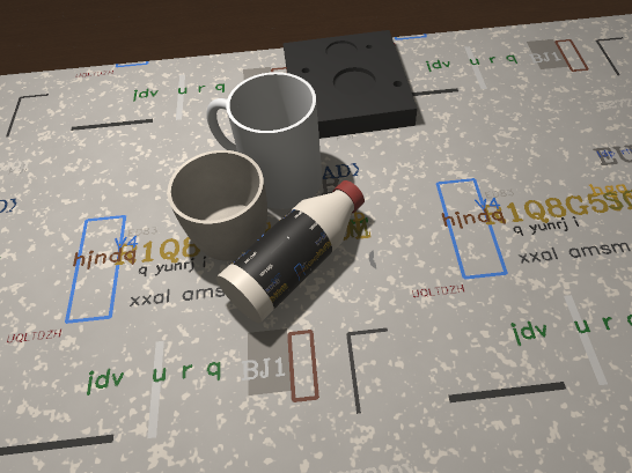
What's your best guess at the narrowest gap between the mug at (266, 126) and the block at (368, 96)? about 0.016 m
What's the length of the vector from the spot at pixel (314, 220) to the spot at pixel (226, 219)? about 0.076 m
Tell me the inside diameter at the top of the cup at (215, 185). about 0.079 m
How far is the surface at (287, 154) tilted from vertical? about 0 deg
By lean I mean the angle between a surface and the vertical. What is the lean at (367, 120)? about 2 deg
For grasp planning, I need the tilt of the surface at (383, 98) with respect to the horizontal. about 0 deg
